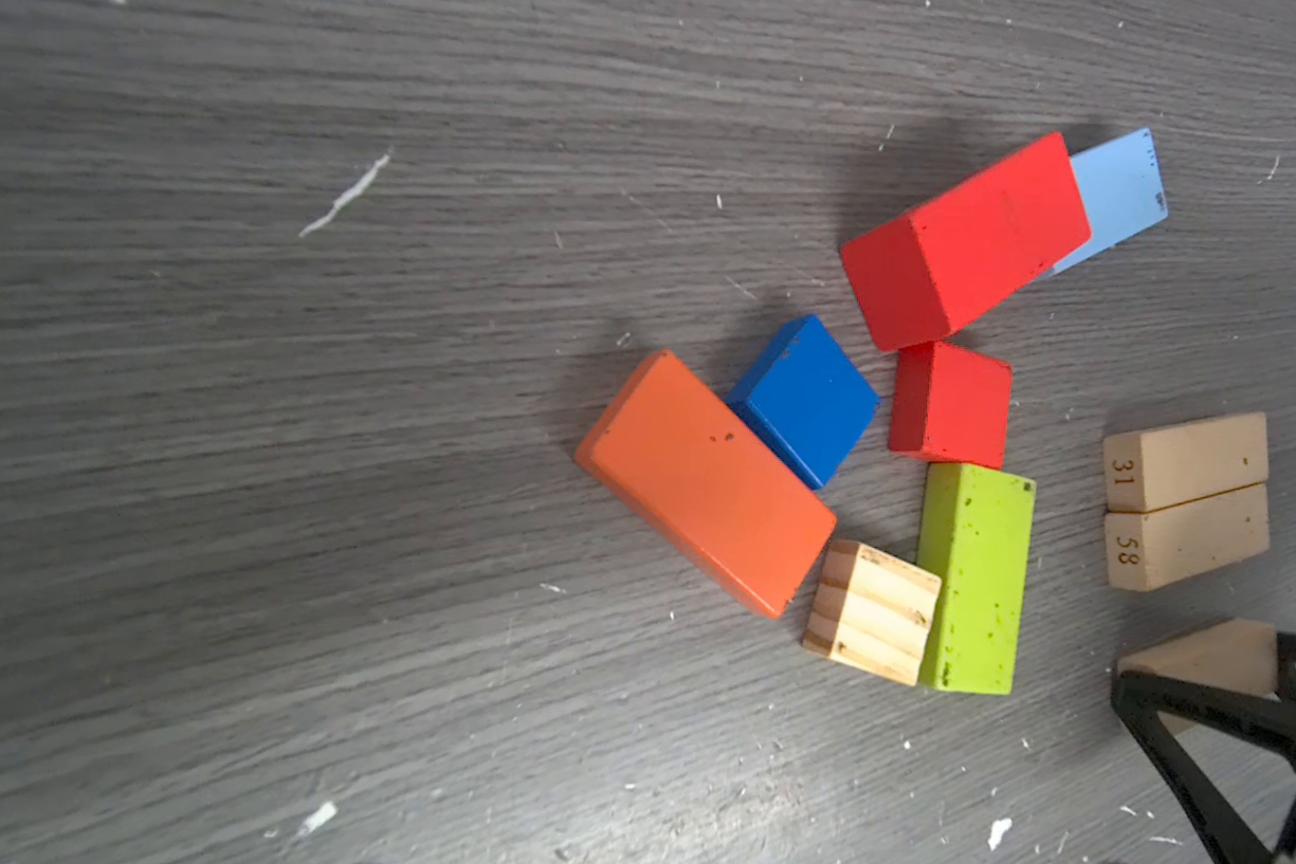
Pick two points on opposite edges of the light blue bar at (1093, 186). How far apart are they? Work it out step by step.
Real size: about 2.9 cm
Edges: (1080, 151), (1115, 244)
Size in pixels = sqrt((1115 - 1080)^2 + (244 - 151)^2) = 99 px
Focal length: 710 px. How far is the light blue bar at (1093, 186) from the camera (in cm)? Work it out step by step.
Depth = focal length * real size / size in pixels = 710 * 2.9 / 99 = 20.8 cm
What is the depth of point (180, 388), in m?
0.13
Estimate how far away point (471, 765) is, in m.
0.15
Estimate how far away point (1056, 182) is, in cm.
19.0
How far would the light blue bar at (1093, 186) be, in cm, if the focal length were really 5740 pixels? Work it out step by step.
Depth = focal length * real size / size in pixels = 5740 * 2.9 / 99 = 168.1 cm
